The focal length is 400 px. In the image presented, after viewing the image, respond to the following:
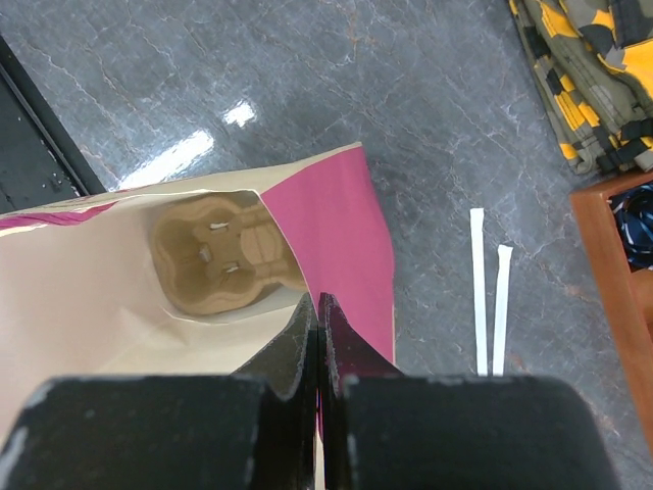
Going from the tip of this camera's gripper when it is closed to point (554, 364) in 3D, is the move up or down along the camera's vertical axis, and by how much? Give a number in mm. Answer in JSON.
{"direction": "down", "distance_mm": 114}

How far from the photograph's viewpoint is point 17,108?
397 millimetres

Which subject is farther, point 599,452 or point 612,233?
point 612,233

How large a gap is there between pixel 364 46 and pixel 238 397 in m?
0.435

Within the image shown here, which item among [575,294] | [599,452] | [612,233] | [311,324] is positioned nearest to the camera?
[599,452]

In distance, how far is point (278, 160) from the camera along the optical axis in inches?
16.28

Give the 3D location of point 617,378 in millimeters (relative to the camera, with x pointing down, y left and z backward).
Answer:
(152, -338, -455)

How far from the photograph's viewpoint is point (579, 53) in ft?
1.258

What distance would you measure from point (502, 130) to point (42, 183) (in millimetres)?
481

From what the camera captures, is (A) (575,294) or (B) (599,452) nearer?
(B) (599,452)

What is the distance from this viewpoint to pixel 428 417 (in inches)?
1.25

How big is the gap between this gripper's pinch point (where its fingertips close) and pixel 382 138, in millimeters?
305

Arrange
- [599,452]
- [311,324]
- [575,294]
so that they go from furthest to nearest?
[575,294] > [311,324] > [599,452]

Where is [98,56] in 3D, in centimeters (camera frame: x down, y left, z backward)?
(-19.0, 22.7, -39.6)

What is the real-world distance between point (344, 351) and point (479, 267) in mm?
381

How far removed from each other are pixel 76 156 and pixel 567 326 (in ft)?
1.841

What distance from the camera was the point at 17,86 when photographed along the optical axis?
15.59 inches

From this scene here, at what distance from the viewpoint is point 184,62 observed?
400 mm

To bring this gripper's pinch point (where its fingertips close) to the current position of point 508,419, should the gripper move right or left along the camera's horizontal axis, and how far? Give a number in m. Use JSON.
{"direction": "right", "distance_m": 0.017}

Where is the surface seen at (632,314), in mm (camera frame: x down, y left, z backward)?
(71, -315, -404)

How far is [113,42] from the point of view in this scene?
1.296 ft

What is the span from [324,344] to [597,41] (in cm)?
44.7

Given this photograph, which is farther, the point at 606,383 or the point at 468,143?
the point at 606,383

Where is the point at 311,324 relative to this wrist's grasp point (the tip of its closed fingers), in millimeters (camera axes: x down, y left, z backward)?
(1, 2, 38)

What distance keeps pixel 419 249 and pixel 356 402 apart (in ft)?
1.337

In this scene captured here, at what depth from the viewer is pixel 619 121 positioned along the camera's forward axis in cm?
38.9

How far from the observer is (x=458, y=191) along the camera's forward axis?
425 mm
